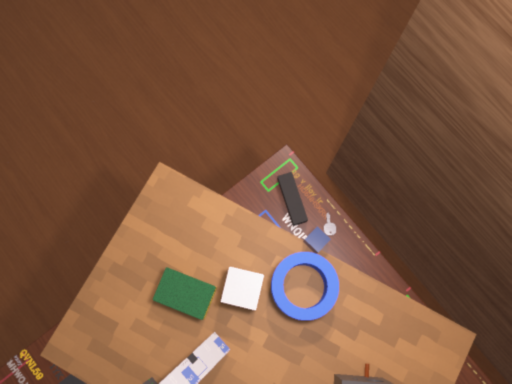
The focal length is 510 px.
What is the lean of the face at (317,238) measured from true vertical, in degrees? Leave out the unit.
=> 90
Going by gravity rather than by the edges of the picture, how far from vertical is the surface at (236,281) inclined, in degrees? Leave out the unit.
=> 90
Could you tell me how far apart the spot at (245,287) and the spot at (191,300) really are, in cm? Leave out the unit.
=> 9.8
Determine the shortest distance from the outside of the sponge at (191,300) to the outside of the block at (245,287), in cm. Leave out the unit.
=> 1.6
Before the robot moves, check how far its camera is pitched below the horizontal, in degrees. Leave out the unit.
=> 77
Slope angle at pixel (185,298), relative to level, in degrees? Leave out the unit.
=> 0
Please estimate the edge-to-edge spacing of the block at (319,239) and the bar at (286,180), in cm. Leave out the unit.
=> 2.0
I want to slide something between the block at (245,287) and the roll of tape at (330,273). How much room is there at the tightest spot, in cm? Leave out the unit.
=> 1.6
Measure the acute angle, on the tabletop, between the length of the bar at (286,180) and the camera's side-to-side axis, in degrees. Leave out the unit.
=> 73
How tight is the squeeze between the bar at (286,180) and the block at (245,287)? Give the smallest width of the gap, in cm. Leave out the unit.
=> 10.7
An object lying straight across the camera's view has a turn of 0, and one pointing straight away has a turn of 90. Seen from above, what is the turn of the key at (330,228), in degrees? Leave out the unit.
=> 84
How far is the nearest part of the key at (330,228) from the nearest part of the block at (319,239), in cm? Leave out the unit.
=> 0.7
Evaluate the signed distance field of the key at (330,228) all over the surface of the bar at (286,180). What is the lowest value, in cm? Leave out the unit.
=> 3.2
